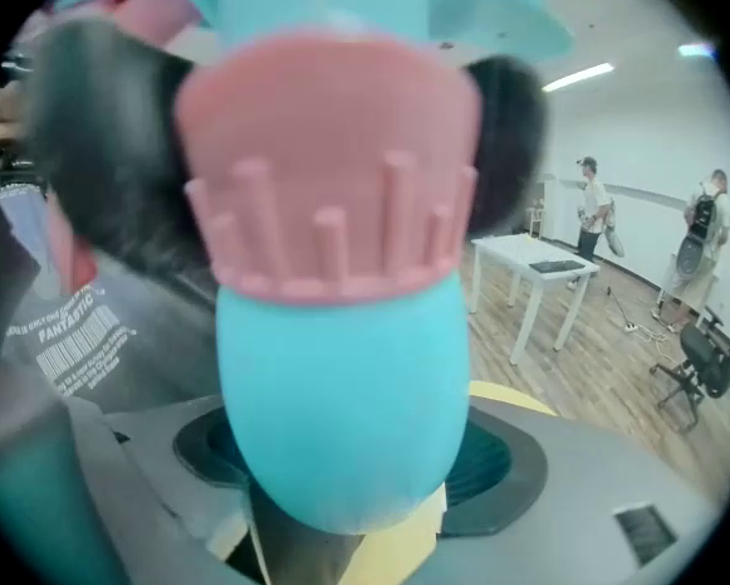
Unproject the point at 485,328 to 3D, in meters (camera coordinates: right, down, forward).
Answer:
(1.261, 0.377, 1.796)

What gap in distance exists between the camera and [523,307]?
6.370 ft

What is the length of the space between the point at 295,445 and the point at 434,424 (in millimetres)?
47

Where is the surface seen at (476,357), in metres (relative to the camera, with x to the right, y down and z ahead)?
(0.994, 0.575, 1.512)

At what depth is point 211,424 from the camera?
0.051 meters

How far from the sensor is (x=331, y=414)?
0.050 m

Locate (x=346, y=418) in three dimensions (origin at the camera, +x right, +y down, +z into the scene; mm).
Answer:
(-5, 37, 50)

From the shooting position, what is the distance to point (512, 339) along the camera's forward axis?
161.2 cm

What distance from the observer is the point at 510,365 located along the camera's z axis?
4.494 feet

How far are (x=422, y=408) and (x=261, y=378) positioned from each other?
0.051 m

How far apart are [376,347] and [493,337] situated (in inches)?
82.91

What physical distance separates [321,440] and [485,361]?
73.09 inches

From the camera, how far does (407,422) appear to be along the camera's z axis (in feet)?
0.174

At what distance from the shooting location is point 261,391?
51 millimetres

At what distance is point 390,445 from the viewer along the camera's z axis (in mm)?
52

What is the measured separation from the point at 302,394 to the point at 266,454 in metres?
0.036

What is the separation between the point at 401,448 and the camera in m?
0.053
